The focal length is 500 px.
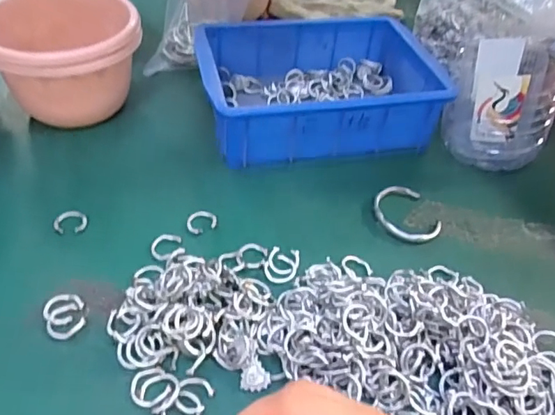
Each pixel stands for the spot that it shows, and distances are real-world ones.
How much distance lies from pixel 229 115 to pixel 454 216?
0.741 feet

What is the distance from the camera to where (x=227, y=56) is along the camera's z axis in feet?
1.886

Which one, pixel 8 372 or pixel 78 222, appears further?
pixel 78 222

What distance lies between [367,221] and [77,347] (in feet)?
0.844

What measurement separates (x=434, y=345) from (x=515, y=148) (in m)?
0.255

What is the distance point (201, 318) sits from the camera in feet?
1.130

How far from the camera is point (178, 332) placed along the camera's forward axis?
0.334m

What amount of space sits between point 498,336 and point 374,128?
0.232 metres

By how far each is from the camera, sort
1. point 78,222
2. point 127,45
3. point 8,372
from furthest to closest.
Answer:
point 127,45 > point 78,222 > point 8,372

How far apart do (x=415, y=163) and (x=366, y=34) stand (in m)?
0.182

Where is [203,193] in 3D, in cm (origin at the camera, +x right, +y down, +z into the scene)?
(-6.8, -1.3, 46.1)

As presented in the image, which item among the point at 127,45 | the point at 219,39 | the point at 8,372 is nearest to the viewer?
the point at 8,372

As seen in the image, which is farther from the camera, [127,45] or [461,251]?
[127,45]

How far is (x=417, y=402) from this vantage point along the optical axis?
33.0 cm

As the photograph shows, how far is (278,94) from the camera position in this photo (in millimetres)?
564

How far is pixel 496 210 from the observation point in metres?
0.472

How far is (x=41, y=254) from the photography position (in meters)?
0.397

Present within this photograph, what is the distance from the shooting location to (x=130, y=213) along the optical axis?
1.435 ft

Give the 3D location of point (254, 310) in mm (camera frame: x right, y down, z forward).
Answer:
(-17, 76, 365)

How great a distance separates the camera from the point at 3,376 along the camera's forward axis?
0.327m

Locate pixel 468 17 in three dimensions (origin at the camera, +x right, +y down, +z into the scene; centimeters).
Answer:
(21.5, -21.4, 56.3)

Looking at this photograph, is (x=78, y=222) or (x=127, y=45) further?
(x=127, y=45)

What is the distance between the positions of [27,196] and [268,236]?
8.63 inches
